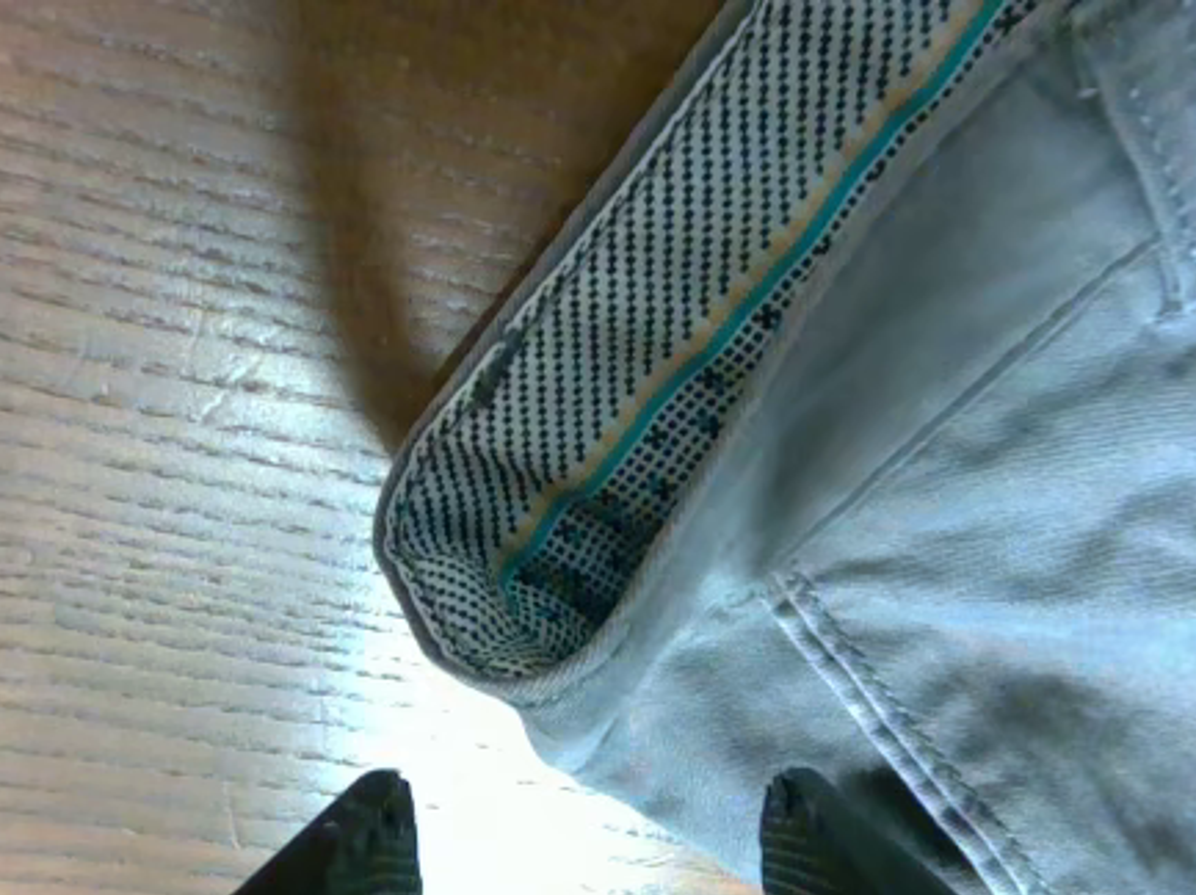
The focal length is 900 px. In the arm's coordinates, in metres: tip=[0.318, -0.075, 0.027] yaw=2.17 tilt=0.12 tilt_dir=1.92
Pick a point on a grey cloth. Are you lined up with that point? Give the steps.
Grey cloth: pixel (1048, 584)
Spot straight below the gripper: (558, 642)
Offset right in the picture ~ 0.073 m
Offset up in the picture ~ 0.002 m
Picture right, in the arm's axes = (cos(yaw), sin(yaw)) = (cos(2.17), sin(2.17)) = (-0.564, 0.826)
Picture up, in the arm's axes = (-sin(yaw), cos(yaw)) = (-0.826, -0.564)
Move = offset right * picture right + offset up * picture up = 0.073 * (-0.564, 0.826) + 0.002 * (-0.826, -0.564) = (-0.043, 0.059) m
Goal = tip + move = (0.318, -0.075) + (-0.043, 0.059) = (0.275, -0.016) m
Distance to move = sqrt((-0.043)**2 + 0.059**2) = 0.073 m
Lined up (within 0.02 m)? 0.073 >= 0.02, so no
